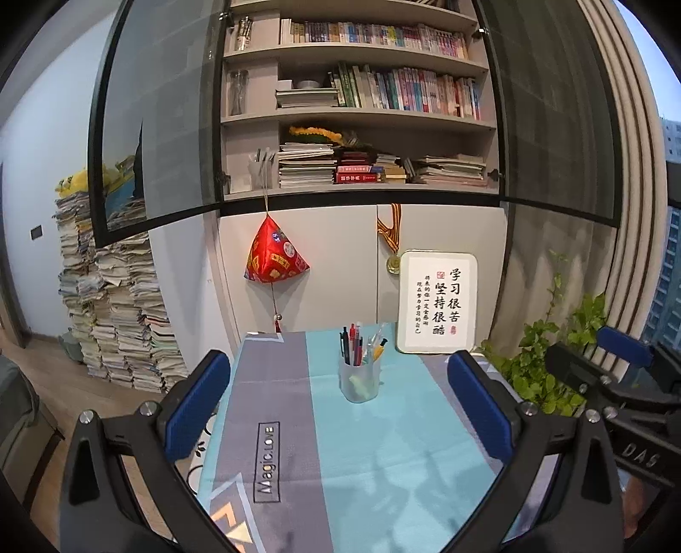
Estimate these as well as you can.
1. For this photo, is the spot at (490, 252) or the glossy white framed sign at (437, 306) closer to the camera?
The glossy white framed sign at (437, 306)
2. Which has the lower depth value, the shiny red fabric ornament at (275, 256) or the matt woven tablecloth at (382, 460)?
The matt woven tablecloth
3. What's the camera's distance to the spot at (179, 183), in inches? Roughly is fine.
22 in
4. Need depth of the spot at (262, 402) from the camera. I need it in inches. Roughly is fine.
18 in
